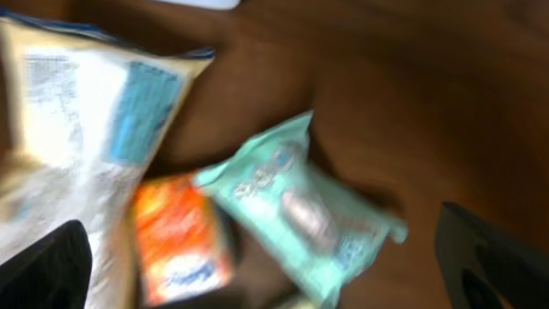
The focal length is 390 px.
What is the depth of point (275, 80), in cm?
29.1
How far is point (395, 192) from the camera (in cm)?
27.5
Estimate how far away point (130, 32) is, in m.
0.30
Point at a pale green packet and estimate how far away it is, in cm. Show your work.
Position in the image: (318, 227)
Opposite edges: (246, 142), (368, 266)
Size in the image = √((368 − 246)² + (266 − 142)²) = 174 px
Physical size ≈ 10.3 cm
Distance = focal length × physical size ÷ size in the image = 390 × 10.3 ÷ 174 = 23.1 cm
